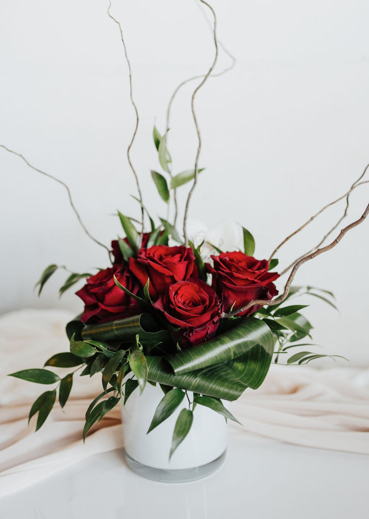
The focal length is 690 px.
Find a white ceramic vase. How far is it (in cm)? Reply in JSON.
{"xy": [159, 439], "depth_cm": 86.2}
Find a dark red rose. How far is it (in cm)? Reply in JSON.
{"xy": [241, 280], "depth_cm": 80.9}
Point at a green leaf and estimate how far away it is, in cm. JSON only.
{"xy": [219, 362], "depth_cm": 80.2}
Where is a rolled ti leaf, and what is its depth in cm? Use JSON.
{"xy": [224, 346], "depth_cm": 78.0}
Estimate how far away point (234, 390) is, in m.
0.803
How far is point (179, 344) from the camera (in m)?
0.819
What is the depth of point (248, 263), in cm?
83.3
